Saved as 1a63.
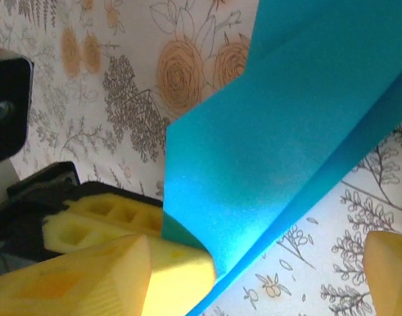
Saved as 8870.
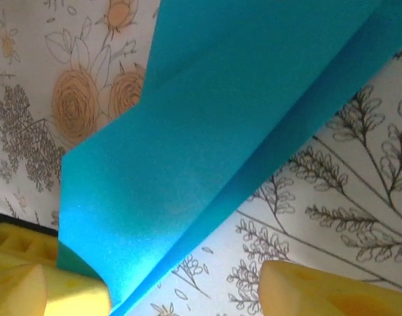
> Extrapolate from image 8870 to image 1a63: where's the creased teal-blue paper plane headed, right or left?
right
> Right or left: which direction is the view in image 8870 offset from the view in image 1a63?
right
